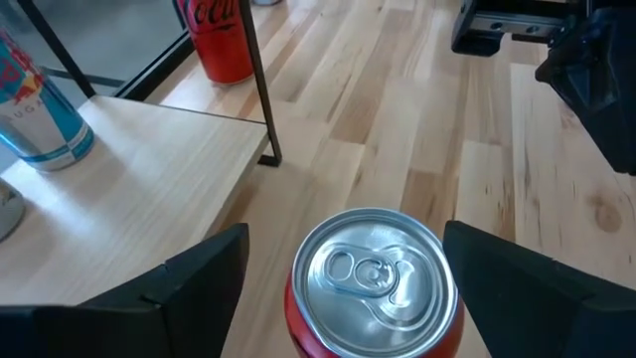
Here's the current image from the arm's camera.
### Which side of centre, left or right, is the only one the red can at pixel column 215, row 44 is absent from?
Right.

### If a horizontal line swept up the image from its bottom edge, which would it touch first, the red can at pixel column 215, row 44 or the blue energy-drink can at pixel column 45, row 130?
The blue energy-drink can.

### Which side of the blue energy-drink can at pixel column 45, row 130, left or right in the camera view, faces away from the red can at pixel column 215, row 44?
Left.

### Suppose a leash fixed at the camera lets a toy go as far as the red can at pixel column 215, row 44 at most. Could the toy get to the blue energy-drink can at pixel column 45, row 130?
Yes.

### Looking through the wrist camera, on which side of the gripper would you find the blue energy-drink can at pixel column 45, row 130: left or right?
Left.

